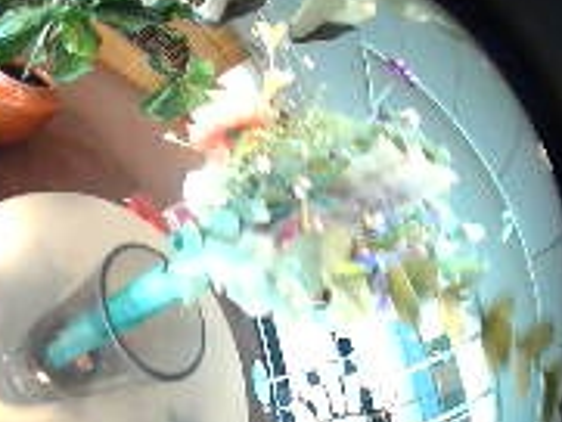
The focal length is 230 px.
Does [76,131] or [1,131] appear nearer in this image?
[1,131]

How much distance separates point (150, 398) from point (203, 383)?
20.3 centimetres

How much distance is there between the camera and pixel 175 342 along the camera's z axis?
0.157 meters

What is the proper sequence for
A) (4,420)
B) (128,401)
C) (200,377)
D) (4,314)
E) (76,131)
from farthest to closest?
(76,131) → (200,377) → (128,401) → (4,314) → (4,420)

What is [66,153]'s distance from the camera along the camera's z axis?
1.467 meters

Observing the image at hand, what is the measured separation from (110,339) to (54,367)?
10.2cm

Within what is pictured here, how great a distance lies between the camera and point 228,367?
61.3 cm

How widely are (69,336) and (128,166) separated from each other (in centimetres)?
271.4

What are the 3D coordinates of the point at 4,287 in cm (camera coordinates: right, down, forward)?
(-36.4, 6.4, 15.5)

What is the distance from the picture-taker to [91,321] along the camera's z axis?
94 millimetres

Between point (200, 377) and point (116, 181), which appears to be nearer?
point (200, 377)

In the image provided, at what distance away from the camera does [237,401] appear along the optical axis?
0.560m

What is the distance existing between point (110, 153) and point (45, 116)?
1196 millimetres

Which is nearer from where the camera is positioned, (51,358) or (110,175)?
(51,358)

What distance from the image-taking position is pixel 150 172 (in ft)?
8.991

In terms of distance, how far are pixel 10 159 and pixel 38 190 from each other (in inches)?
12.76

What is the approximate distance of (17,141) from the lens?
0.913m

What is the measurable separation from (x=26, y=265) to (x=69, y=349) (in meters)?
0.262

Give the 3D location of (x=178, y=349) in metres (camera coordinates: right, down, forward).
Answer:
(-0.076, 0.109, 0.153)

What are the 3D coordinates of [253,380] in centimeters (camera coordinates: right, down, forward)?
(-15.8, 187.4, 225.4)

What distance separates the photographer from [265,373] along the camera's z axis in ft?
8.620

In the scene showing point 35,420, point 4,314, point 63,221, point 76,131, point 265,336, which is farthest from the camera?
point 265,336

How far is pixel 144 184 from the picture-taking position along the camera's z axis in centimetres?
237.9
